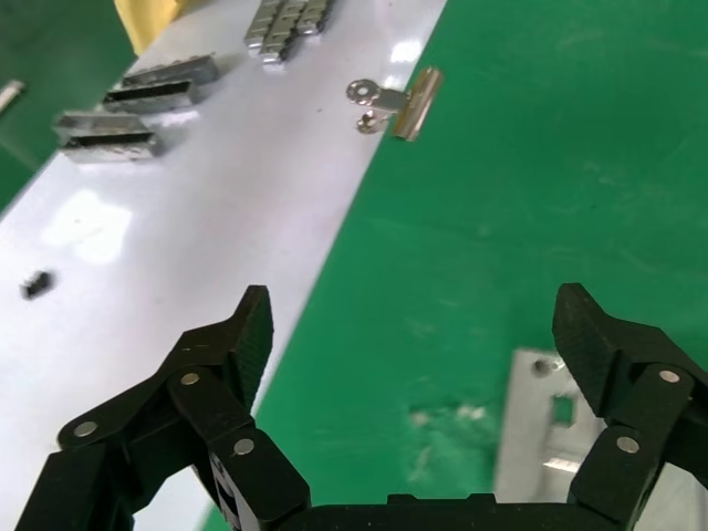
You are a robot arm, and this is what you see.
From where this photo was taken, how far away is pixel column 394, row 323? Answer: ~25.1 centimetres
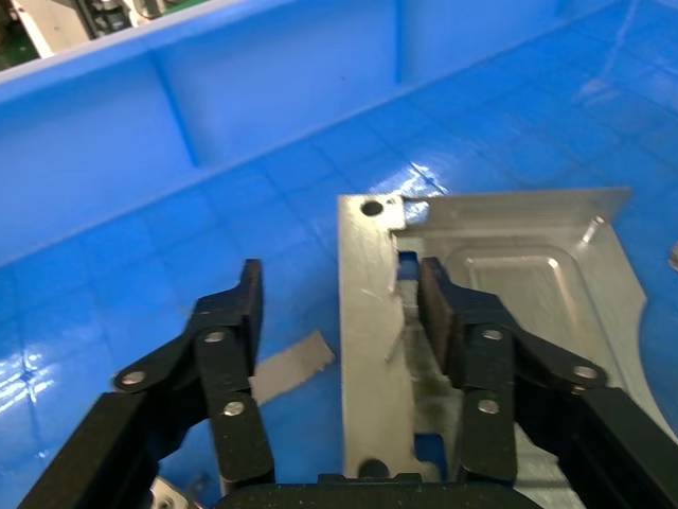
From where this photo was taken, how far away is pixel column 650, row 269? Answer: ~27.2 centimetres
